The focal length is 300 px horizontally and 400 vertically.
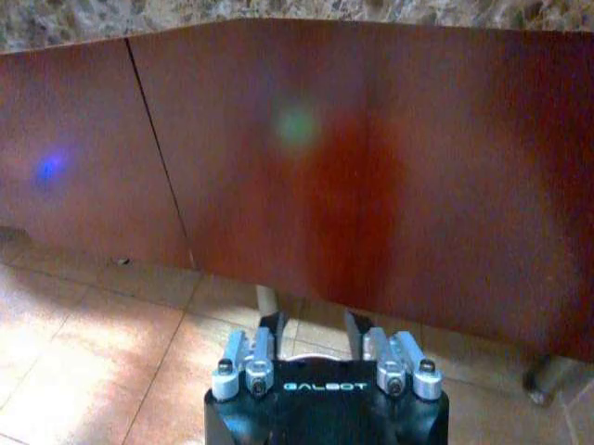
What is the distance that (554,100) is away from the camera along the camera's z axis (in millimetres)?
278
